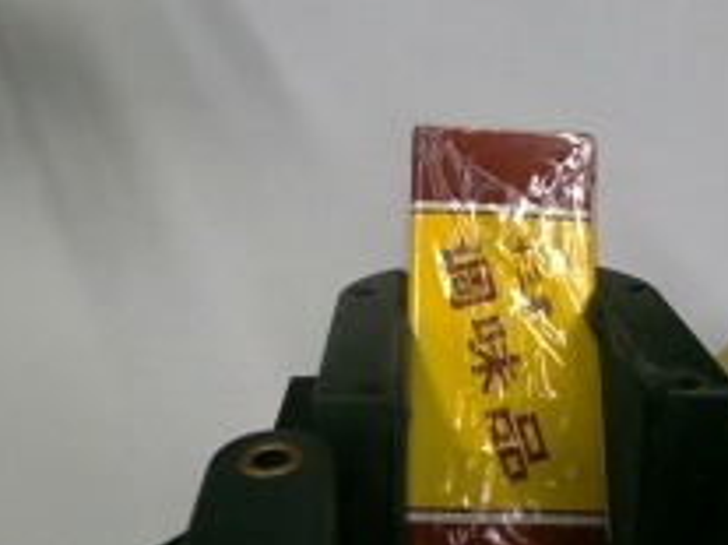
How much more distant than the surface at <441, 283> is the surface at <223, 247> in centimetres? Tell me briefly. The gap is 25.1 centimetres.
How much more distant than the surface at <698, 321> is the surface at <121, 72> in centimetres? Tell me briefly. The gap is 5.7 centimetres.
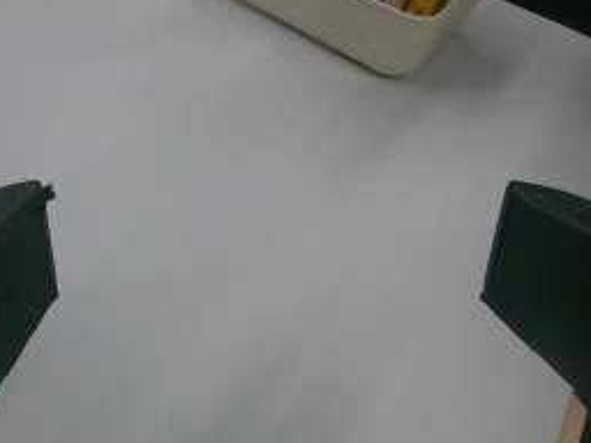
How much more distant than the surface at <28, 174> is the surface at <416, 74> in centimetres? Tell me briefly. The gap is 14.7 centimetres.
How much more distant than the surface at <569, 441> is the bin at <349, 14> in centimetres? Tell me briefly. The gap is 12.6 centimetres.
